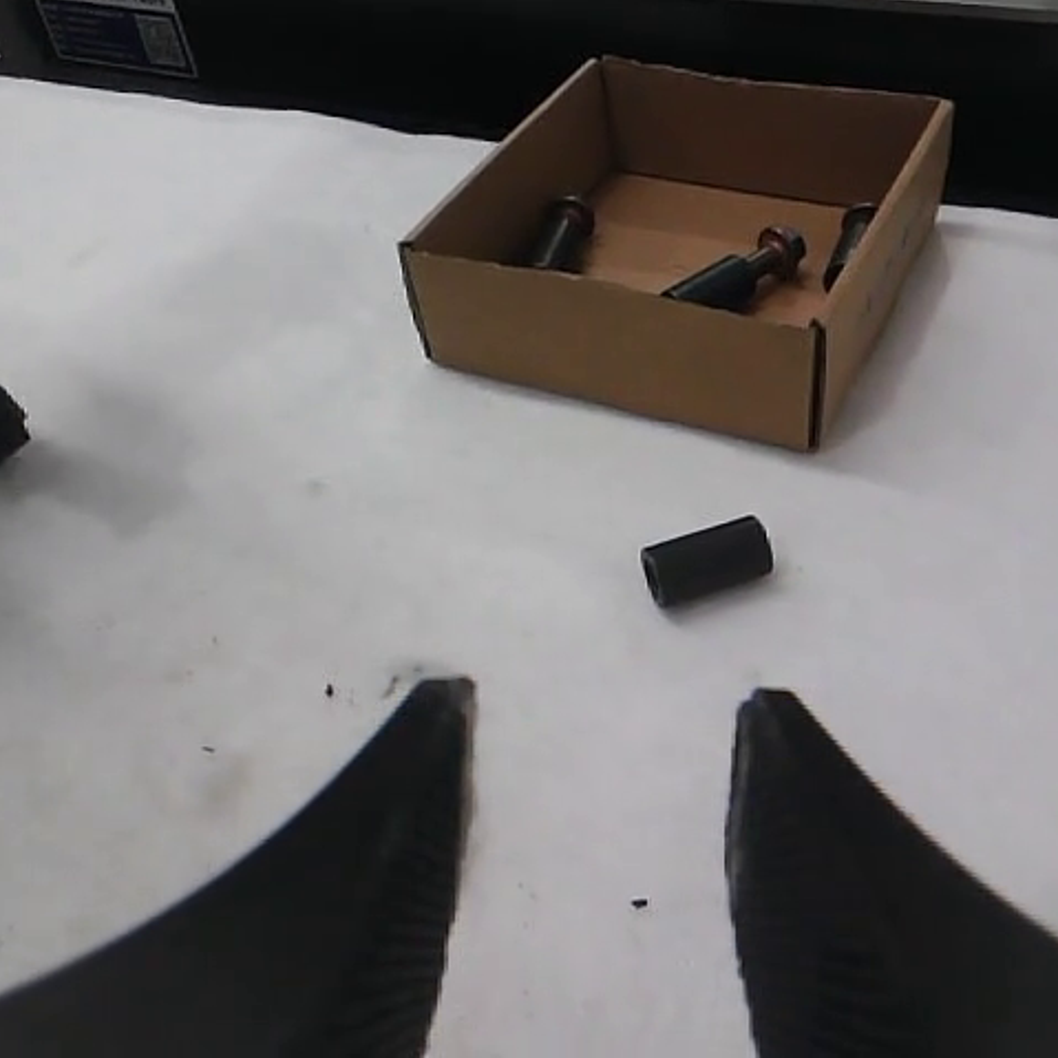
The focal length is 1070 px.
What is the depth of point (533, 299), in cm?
34.9
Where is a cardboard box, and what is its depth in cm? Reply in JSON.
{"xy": [688, 162], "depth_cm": 46.3}
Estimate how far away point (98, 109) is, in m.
0.60
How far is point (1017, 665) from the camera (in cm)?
27.6
